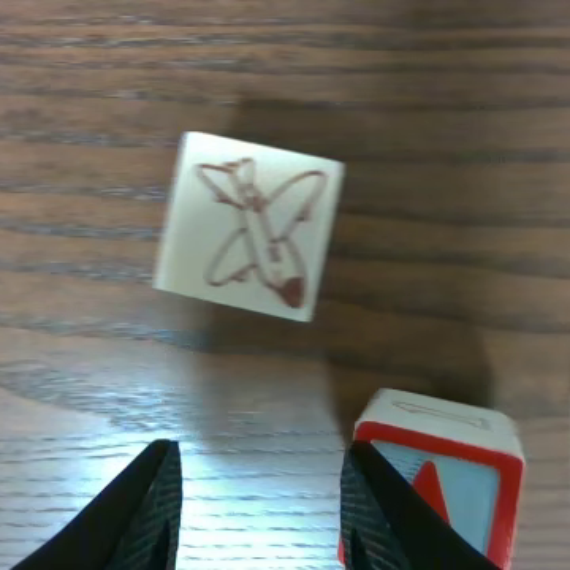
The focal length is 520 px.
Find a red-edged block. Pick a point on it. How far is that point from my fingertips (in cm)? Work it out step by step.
Where the fingertips would meet: pixel (252, 467), depth ≈ 9.5 cm
Red-edged block: pixel (448, 442), depth ≈ 9.7 cm
Forward = object depth − fingertip depth = 9.7 − 9.5 = 0.2 cm
Right of the fingertips ≈ 3.7 cm
Down from the fingertips ≈ -0.4 cm
Total distance = √(forward² + right² + down²) = √(0.2² + 3.7² + (-0.4)²) = 3.7 cm
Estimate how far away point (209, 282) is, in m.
0.094
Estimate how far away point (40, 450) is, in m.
0.129
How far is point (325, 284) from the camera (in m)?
0.123
